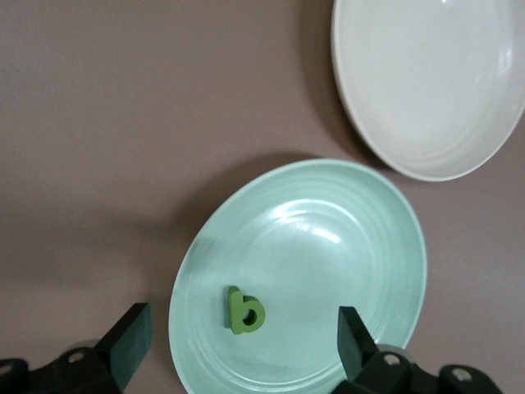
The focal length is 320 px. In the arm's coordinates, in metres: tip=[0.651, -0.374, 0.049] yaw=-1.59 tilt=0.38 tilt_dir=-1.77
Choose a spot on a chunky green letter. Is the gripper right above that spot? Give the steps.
Chunky green letter: at (244, 311)
Where the gripper would land: (221, 283)
Offset right in the image: about 0.013 m
Offset up in the image: about -0.019 m
Image right, in the arm's axes = (cos(yaw), sin(yaw)) = (cos(-1.59), sin(-1.59)) = (-0.019, -1.000)
Image up, in the arm's axes = (-sin(yaw), cos(yaw)) = (1.000, -0.019)
Move = offset right * image right + offset up * image up = 0.013 * (-0.019, -1.000) + (-0.019) * (1.000, -0.019) = (-0.019, -0.013) m
Target = tip + move = (0.651, -0.374) + (-0.019, -0.013) = (0.632, -0.387) m
Length of the move = sqrt((-0.019)^2 + (-0.013)^2) = 0.023 m
Lined up (within 0.02 m)? 0.023 >= 0.02, so no
